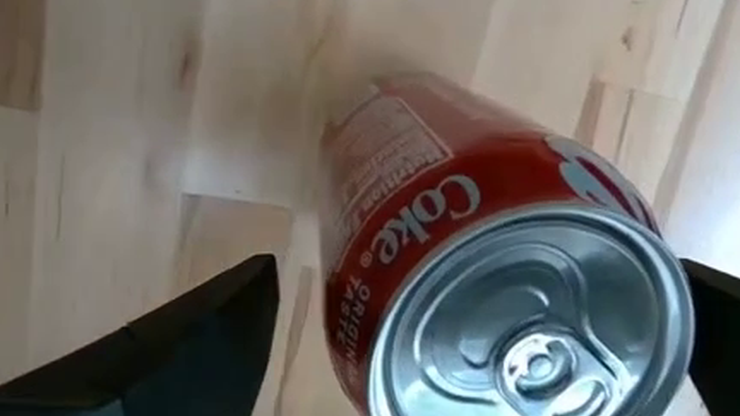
Q: I need to know whether the Coke can is less than 2.2 in from the hand's fingertips.
A: Yes.
